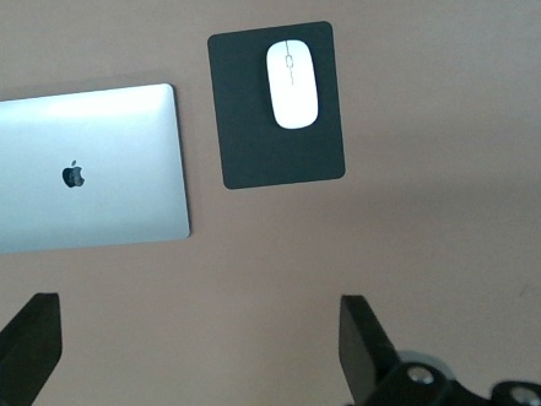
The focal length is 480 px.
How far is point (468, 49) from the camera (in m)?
0.614
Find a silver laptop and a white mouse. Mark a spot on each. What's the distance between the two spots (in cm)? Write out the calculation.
Silver laptop: at (71, 171), depth ≈ 65.0 cm
White mouse: at (290, 61), depth ≈ 60.5 cm
Offset in the image plane ≈ 32.5 cm
Depth offset = 65.0 − 60.5 = 4.5 cm
Distance = √(offset in the image plane² + depth offset²) = √(32.5² + 4.5²) = 32.8 cm
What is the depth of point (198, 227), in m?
0.659
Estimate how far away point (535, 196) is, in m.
0.630
